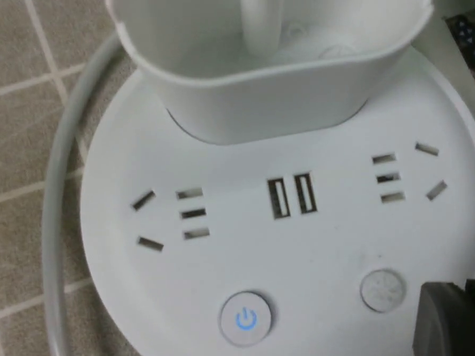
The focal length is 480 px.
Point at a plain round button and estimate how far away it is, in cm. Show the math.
Position in the image: (383, 289)
Endpoints: (360, 291), (405, 291)
Apparent size = 405 - 360 = 45 px
True size ≈ 1.4 cm
Distance from the camera = focal length · true size / apparent size = 480 · 1.4 / 45 = 14.9 cm
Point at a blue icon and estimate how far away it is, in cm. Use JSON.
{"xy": [247, 319], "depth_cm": 14.1}
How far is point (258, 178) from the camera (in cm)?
14.9
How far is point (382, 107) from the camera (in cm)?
15.4
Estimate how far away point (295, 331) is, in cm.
14.4
